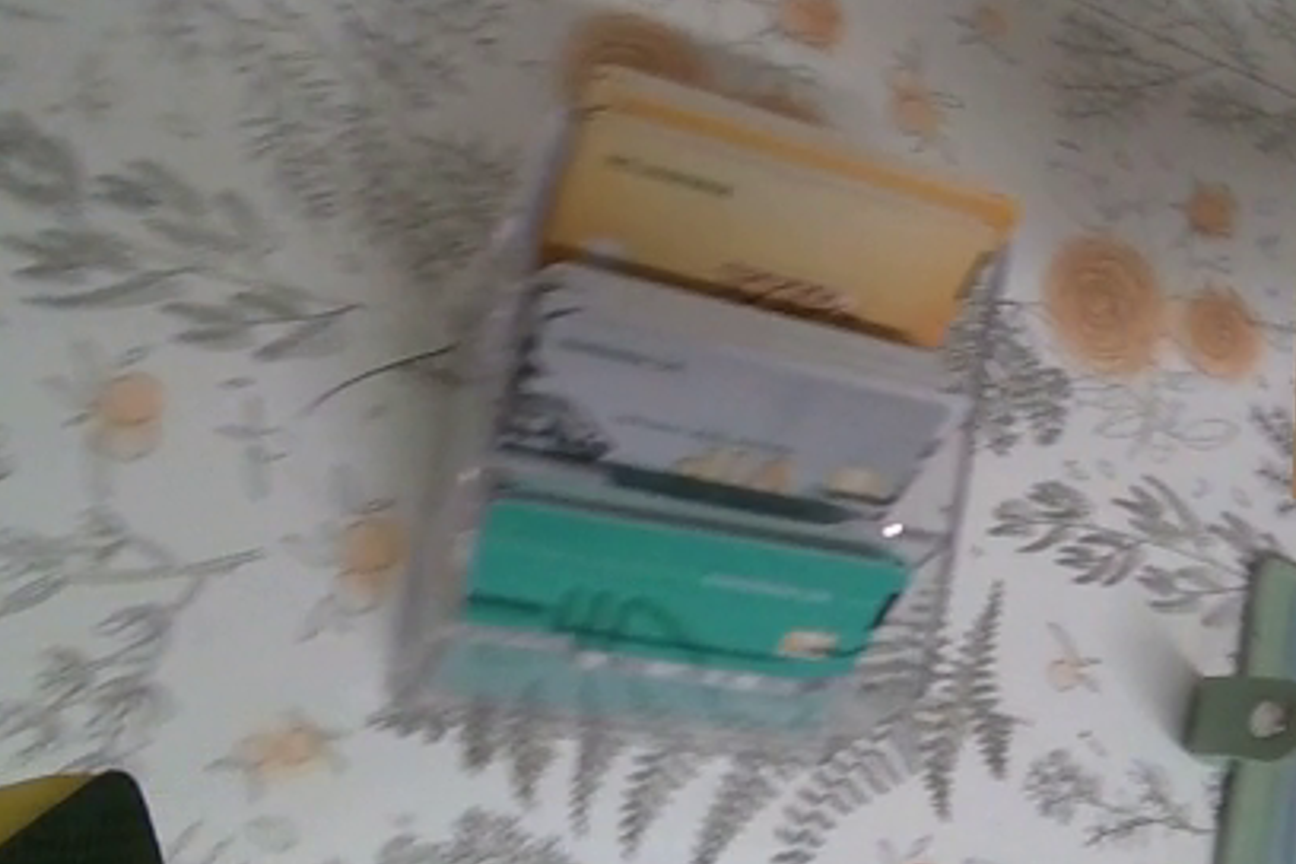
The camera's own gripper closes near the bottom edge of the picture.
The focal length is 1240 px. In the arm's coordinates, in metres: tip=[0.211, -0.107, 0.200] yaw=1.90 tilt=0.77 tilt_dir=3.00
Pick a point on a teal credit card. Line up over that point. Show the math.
Teal credit card: at (640, 586)
Going straight down, the gripper lands at: (400, 719)
Error right in the image ~ 0.040 m
Error up in the image ~ 0.027 m
Image right, in the arm's axes = (cos(yaw), sin(yaw)) = (cos(1.90), sin(1.90)) = (-0.323, 0.946)
Image up, in the arm's axes = (-sin(yaw), cos(yaw)) = (-0.946, -0.323)
Move = error right * image right + error up * image up = 0.040 * (-0.323, 0.946) + 0.027 * (-0.946, -0.323) = (-0.038, 0.029) m
New position = tip + move = (0.211, -0.107) + (-0.038, 0.029) = (0.173, -0.078) m
Distance to move = sqrt((-0.038)**2 + 0.029**2) = 0.048 m
Lined up before moving (within 0.02 m)? 0.048 >= 0.02, so no
